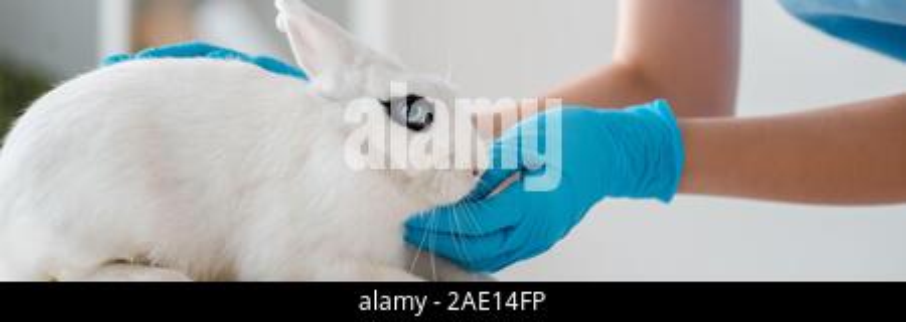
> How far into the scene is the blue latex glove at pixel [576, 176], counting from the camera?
That's 96.8 centimetres.
